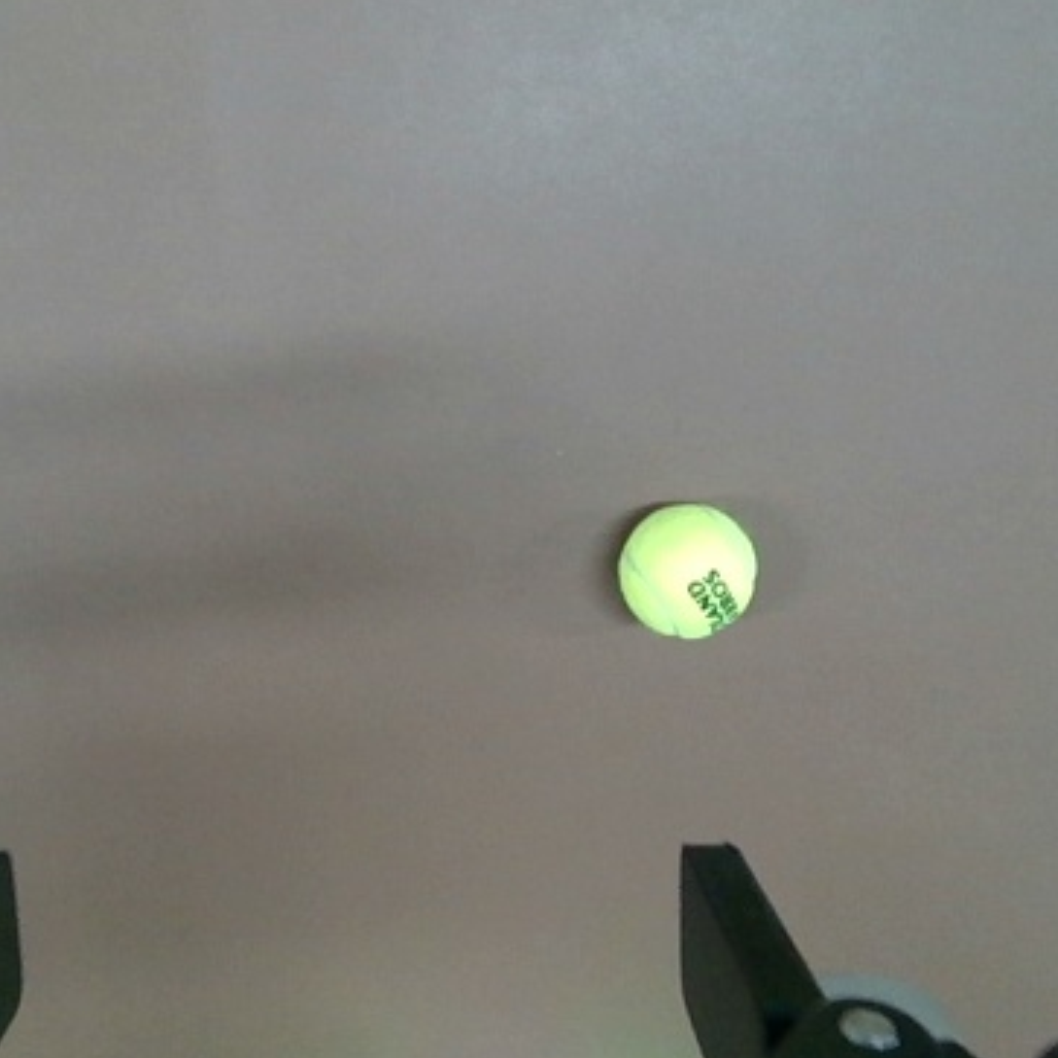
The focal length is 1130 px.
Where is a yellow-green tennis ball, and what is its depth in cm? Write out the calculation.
Location: (686, 566)
Edge pixels: (619, 571), (756, 571)
Apparent span = 756 − 619 = 137 px
Physical span ≈ 6.8 cm
Depth = focal length × physical span ÷ apparent span = 1130 × 6.8 ÷ 137 = 56.1 cm
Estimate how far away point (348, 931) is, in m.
0.672
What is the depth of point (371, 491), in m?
0.608
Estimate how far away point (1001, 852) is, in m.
0.647
